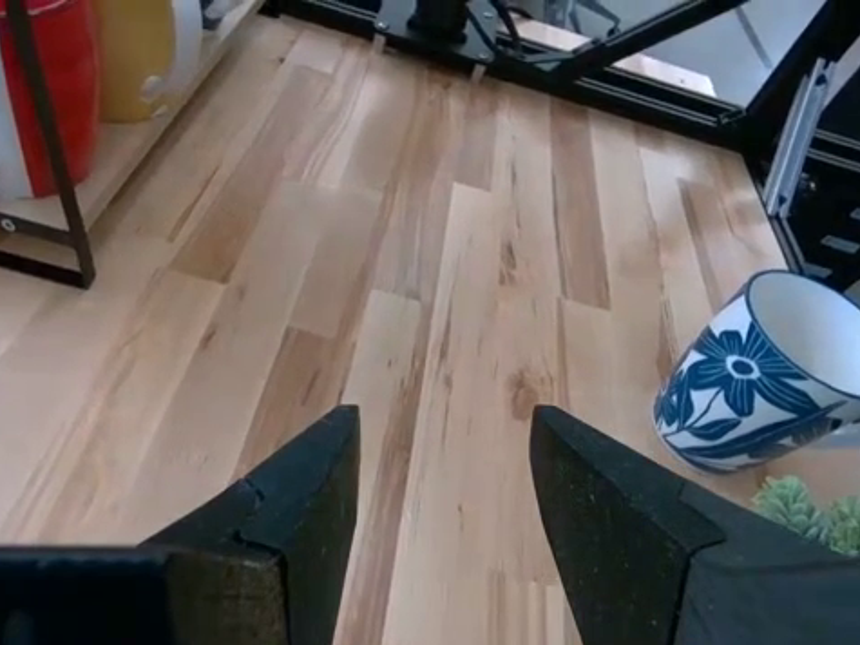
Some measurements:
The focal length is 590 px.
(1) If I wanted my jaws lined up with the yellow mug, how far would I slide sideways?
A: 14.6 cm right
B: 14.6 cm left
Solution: B
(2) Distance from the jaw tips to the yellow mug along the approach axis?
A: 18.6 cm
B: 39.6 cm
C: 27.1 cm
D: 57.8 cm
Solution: C
